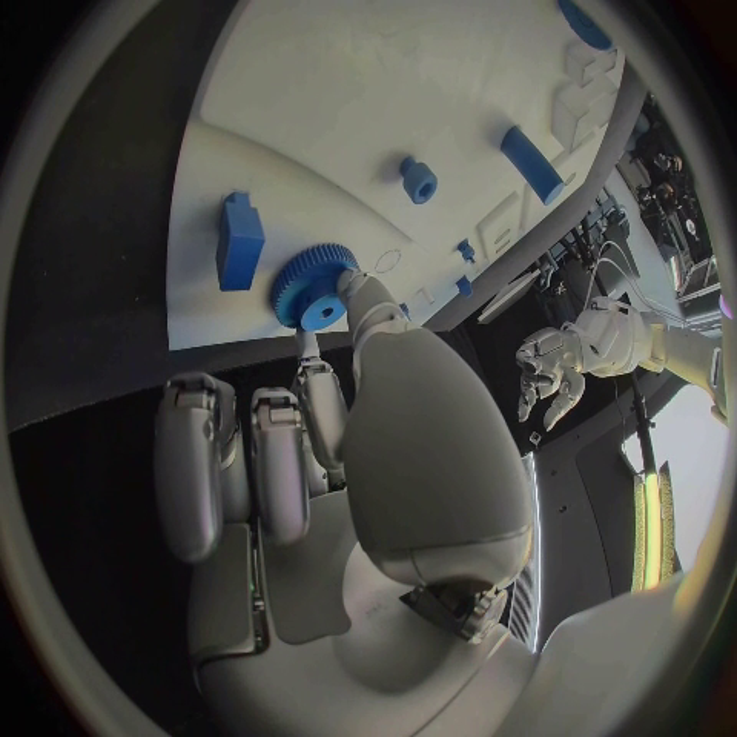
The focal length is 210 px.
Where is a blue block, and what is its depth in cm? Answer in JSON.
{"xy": [238, 240], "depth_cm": 5.4}
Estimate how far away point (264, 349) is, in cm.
18.4
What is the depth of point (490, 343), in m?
2.08
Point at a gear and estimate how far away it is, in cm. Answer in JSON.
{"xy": [313, 290], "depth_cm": 11.7}
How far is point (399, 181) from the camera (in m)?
0.09
